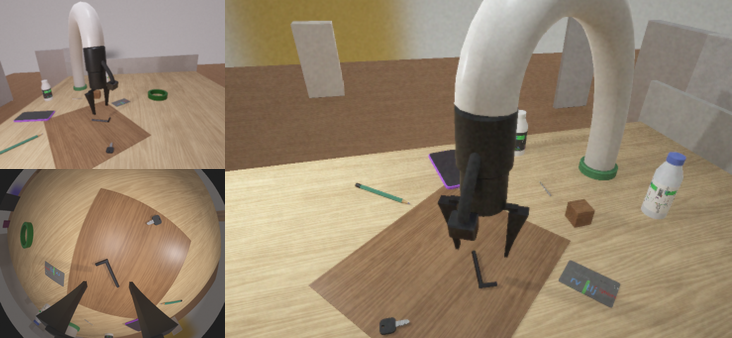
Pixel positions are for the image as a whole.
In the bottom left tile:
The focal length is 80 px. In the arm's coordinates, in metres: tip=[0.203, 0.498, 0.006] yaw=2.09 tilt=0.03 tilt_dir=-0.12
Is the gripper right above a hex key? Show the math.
Hex key: pixel (109, 270)
Going straight down, the gripper lands at: (109, 271)
Gap right in the picture ≈ 0.002 m
Gap up in the picture ≈ 0.007 m
Picture right, in the arm's axes = (cos(yaw), sin(yaw)) = (cos(2.09), sin(2.09)) = (-0.496, 0.868)
Picture up, in the arm's axes = (-sin(yaw), cos(yaw)) = (-0.868, -0.496)
Move = gap right × picture right + gap up × picture up = 0.002 × (-0.496, 0.868) + 0.007 × (-0.868, -0.496) = (-0.007, -0.002) m
Goal = tip + move = (0.203, 0.498) + (-0.007, -0.002) = (0.196, 0.496) m
Length of the move = √((-0.007)² + (-0.002)²) = 0.007 m
Lined up (within 0.02 m)? 0.007 < 0.02, so yes
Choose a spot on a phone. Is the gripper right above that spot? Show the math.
Phone: pixel (134, 324)
Going straight down, the gripper lands at: (109, 271)
Gap right in the picture ≈ 0.094 m
Gap up in the picture ≈ -0.260 m
Picture right, in the arm's axes = (cos(yaw), sin(yaw)) = (cos(2.09), sin(2.09)) = (-0.496, 0.868)
Picture up, in the arm's axes = (-sin(yaw), cos(yaw)) = (-0.868, -0.496)
Move = gap right × picture right + gap up × picture up = 0.094 × (-0.496, 0.868) + (-0.260) × (-0.868, -0.496) = (0.179, 0.211) m
Goal = tip + move = (0.203, 0.498) + (0.179, 0.211) = (0.382, 0.709) m
Length of the move = √(0.179² + 0.211²) = 0.277 m
Lined up (within 0.02 m)? 0.277 ≥ 0.02, so no
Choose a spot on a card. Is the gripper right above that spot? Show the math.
Card: pixel (54, 274)
Going straight down, the gripper lands at: (109, 271)
Gap right in the picture ≈ -0.168 m
Gap up in the picture ≈ -0.019 m
Picture right, in the arm's axes = (cos(yaw), sin(yaw)) = (cos(2.09), sin(2.09)) = (-0.496, 0.868)
Picture up, in the arm's axes = (-sin(yaw), cos(yaw)) = (-0.868, -0.496)
Move = gap right × picture right + gap up × picture up = -0.168 × (-0.496, 0.868) + (-0.019) × (-0.868, -0.496) = (0.100, -0.136) m
Goal = tip + move = (0.203, 0.498) + (0.100, -0.136) = (0.303, 0.362) m
Length of the move = √(0.100² + (-0.136)²) = 0.169 m
Lined up (within 0.02 m)? 0.169 ≥ 0.02, so no
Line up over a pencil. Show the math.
Pencil: pixel (172, 302)
Going straight down, the gripper lands at: (109, 271)
Gap right in the picture ≈ 0.232 m
Gap up in the picture ≈ -0.149 m
Picture right, in the arm's axes = (cos(yaw), sin(yaw)) = (cos(2.09), sin(2.09)) = (-0.496, 0.868)
Picture up, in the arm's axes = (-sin(yaw), cos(yaw)) = (-0.868, -0.496)
Move = gap right × picture right + gap up × picture up = 0.232 × (-0.496, 0.868) + (-0.149) × (-0.868, -0.496) = (0.014, 0.275) m
Goal = tip + move = (0.203, 0.498) + (0.014, 0.275) = (0.217, 0.773) m
Length of the move = √(0.014² + 0.275²) = 0.275 m
Lined up before moving (within 0.02 m)? 0.275 ≥ 0.02, so no
